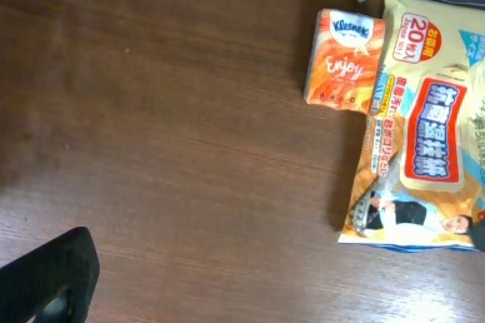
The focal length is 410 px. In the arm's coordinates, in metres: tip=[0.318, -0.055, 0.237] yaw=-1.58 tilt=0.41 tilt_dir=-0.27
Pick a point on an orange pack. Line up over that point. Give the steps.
Orange pack: pixel (349, 34)
Where the gripper would land: (265, 128)
Offset right in the picture ≈ 0.062 m
Offset up in the picture ≈ 0.075 m
Picture right, in the arm's axes = (cos(yaw), sin(yaw)) = (cos(-1.58), sin(-1.58)) = (-0.009, -1.000)
Picture up, in the arm's axes = (-sin(yaw), cos(yaw)) = (1.000, -0.009)
Move = offset right * picture right + offset up * picture up = 0.062 * (-0.009, -1.000) + 0.075 * (1.000, -0.009) = (0.074, -0.063) m
Target = tip + move = (0.318, -0.055) + (0.074, -0.063) = (0.392, -0.118) m
Distance to move = sqrt(0.074^2 + (-0.063)^2) = 0.097 m
Already lined up (within 0.02 m)? 0.097 >= 0.02, so no
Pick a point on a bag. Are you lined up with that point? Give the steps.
Bag: pixel (463, 43)
Where the gripper would land: (265, 128)
Offset right in the picture ≈ 0.154 m
Offset up in the picture ≈ 0.069 m
Picture right, in the arm's axes = (cos(yaw), sin(yaw)) = (cos(-1.58), sin(-1.58)) = (-0.009, -1.000)
Picture up, in the arm's axes = (-sin(yaw), cos(yaw)) = (1.000, -0.009)
Move = offset right * picture right + offset up * picture up = 0.154 * (-0.009, -1.000) + 0.069 * (1.000, -0.009) = (0.068, -0.155) m
Target = tip + move = (0.318, -0.055) + (0.068, -0.155) = (0.386, -0.210) m
Distance to move = sqrt(0.068^2 + (-0.155)^2) = 0.169 m
Lined up (within 0.02 m)? 0.169 >= 0.02, so no
